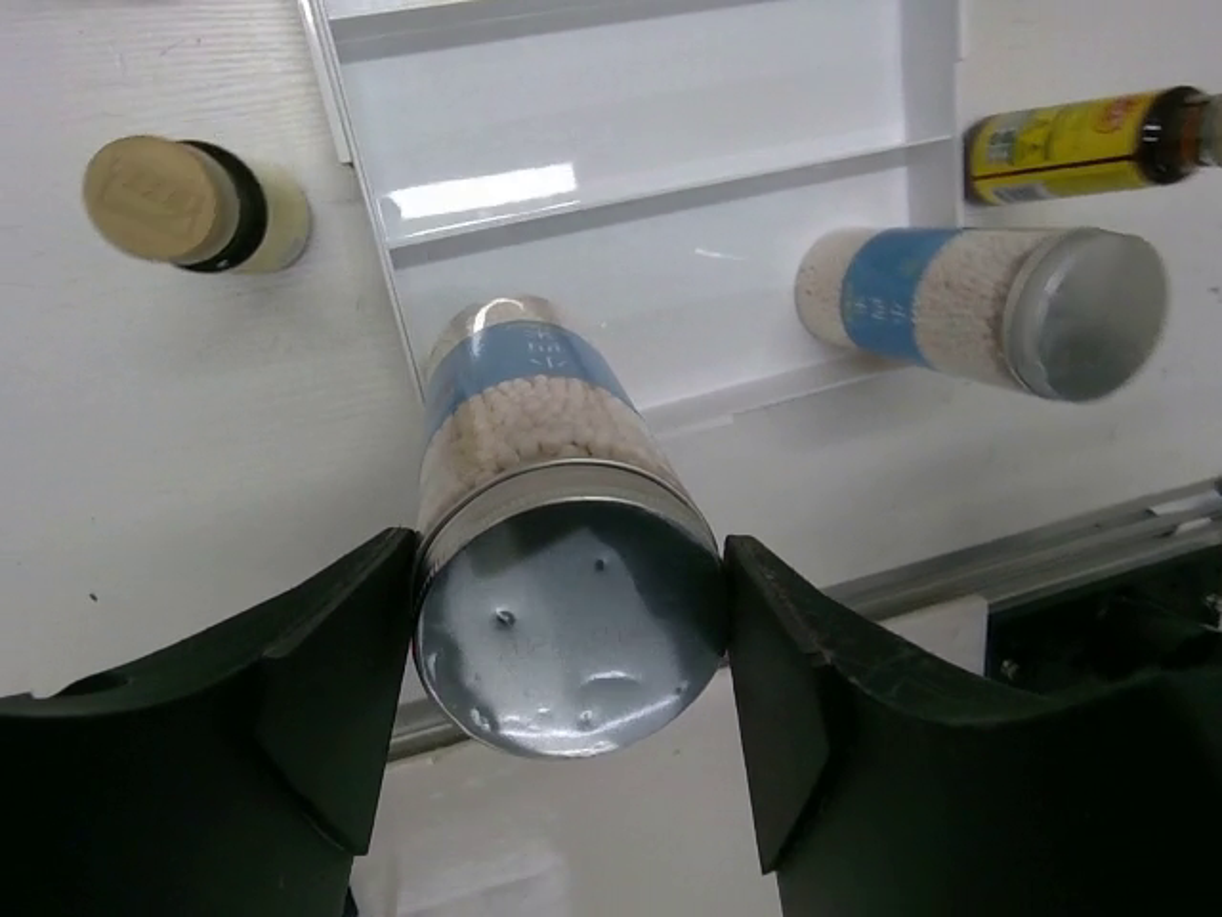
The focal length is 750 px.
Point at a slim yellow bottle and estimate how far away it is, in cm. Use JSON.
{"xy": [1148, 138], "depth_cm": 28.8}
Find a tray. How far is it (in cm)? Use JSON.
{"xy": [638, 163], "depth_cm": 33.8}
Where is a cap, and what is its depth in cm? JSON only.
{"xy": [1089, 295], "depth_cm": 24.1}
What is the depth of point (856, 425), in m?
0.414
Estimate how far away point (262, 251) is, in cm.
23.8
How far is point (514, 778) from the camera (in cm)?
41.5
